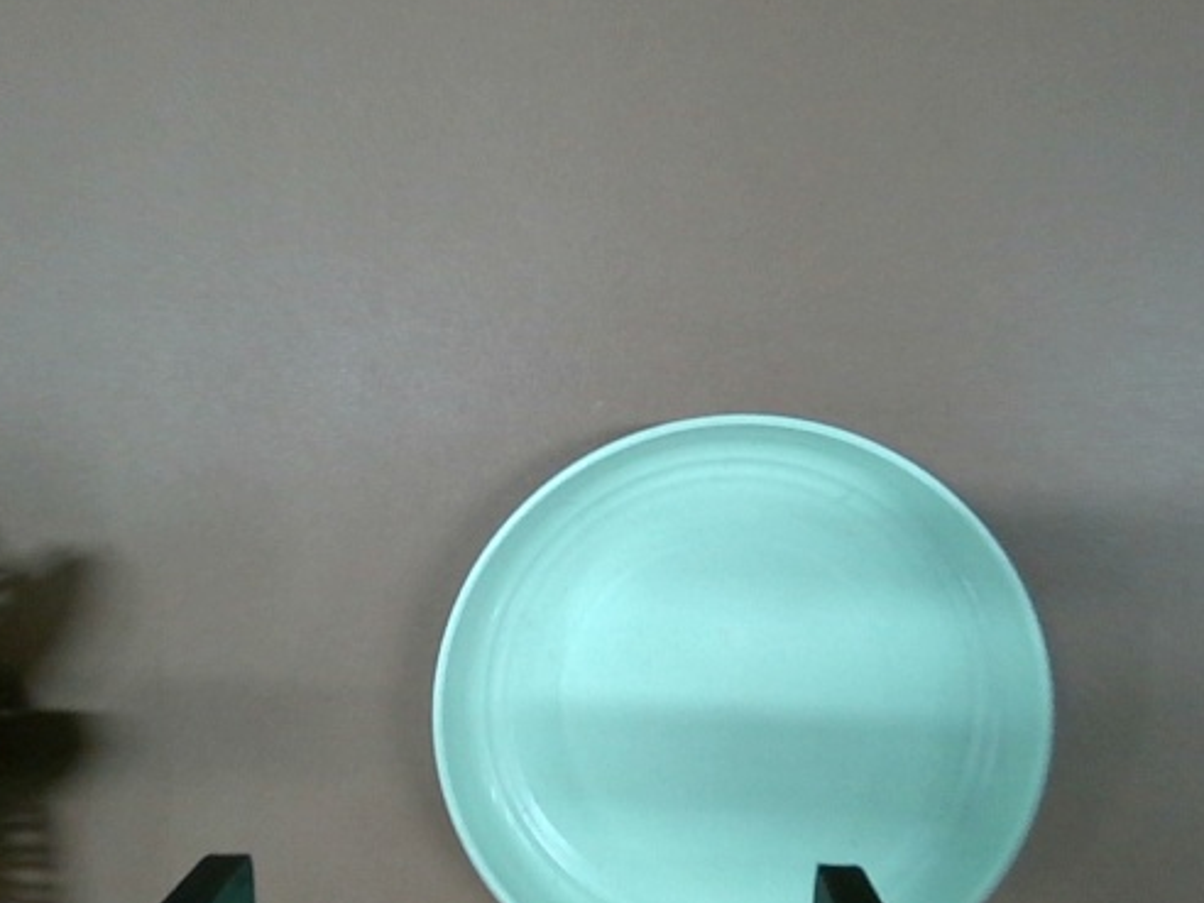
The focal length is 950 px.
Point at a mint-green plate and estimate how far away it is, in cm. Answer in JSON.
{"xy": [742, 659], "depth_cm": 32.5}
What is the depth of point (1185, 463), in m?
0.31
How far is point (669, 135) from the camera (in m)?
0.31
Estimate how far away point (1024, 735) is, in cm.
30.5
